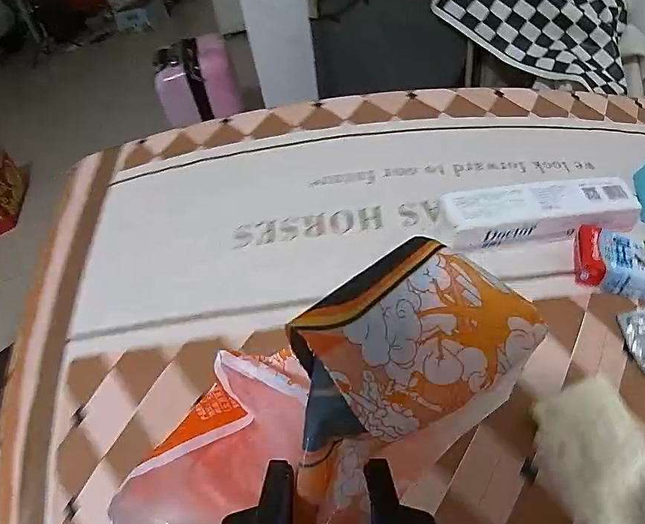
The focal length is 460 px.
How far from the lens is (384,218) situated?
43.4 cm

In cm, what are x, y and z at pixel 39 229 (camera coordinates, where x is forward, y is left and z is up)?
(166.2, 117.2, 19.0)

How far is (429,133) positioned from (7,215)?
1889mm

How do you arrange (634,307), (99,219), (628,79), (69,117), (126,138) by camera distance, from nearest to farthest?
(634,307) < (99,219) < (628,79) < (126,138) < (69,117)

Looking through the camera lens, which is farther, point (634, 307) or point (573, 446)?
point (634, 307)

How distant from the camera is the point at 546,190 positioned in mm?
393

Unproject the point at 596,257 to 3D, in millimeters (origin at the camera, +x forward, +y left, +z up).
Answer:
(347, -235, 14)

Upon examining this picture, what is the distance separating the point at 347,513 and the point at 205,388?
266 millimetres

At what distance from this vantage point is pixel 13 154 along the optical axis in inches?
83.98

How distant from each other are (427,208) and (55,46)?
4028 mm

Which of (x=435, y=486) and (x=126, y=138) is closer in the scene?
(x=435, y=486)

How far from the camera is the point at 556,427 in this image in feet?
0.953

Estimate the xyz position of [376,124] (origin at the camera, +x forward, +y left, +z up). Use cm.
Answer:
(53.1, -6.3, 16.7)

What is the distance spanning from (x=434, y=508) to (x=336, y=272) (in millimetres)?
212

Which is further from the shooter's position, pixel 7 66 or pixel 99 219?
pixel 7 66

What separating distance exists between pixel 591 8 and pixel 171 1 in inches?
125.96

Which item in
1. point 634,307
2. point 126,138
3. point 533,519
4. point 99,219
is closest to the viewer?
point 533,519

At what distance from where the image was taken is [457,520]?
0.856 feet

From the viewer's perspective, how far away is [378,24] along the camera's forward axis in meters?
1.034

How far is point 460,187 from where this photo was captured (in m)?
0.451

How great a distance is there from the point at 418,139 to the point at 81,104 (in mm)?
2458

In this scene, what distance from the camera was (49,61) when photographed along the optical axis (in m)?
2.986

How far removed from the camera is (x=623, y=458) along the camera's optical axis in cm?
26.5
